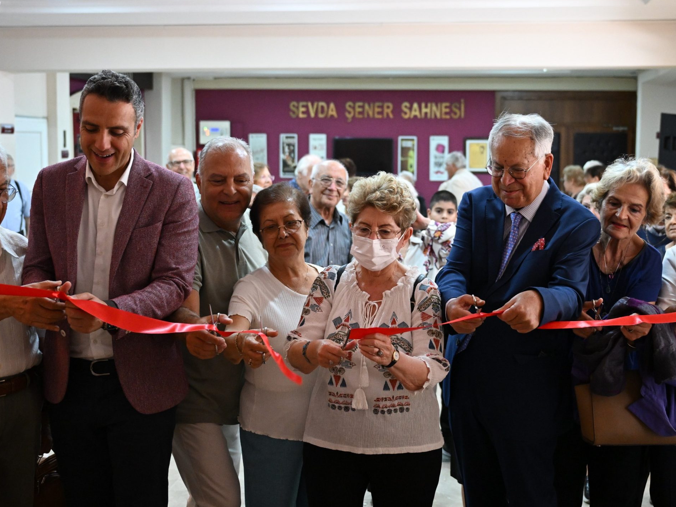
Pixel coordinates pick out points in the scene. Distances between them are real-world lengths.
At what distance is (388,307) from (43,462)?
146cm

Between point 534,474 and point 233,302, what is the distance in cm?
117

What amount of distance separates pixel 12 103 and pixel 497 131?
340 inches

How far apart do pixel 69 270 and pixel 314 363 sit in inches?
33.5

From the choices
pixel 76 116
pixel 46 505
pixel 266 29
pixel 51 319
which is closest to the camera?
pixel 51 319

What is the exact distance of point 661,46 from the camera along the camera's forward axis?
8.50 metres

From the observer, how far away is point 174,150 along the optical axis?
7284 millimetres

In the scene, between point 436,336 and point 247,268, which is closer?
point 436,336

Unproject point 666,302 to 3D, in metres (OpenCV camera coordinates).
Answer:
(1.17, 0.17, 2.70)

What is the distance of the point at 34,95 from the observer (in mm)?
10666

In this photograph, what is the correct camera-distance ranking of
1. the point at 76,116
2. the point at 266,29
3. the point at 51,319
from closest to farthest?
the point at 51,319 < the point at 266,29 < the point at 76,116

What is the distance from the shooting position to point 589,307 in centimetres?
256

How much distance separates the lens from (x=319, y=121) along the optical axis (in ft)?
48.0

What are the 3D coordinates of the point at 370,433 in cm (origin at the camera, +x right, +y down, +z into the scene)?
(10, 56, 236)

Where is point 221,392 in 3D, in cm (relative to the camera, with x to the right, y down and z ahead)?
(-43, 51, 278)

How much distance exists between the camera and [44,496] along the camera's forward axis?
277 centimetres

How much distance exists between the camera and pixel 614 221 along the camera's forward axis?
8.79 feet

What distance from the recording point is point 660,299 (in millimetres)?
2719

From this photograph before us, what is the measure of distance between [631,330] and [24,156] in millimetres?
9486

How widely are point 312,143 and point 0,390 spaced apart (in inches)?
491

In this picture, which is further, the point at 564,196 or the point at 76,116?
the point at 76,116

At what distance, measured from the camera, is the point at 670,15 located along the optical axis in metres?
8.11

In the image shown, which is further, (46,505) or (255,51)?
(255,51)
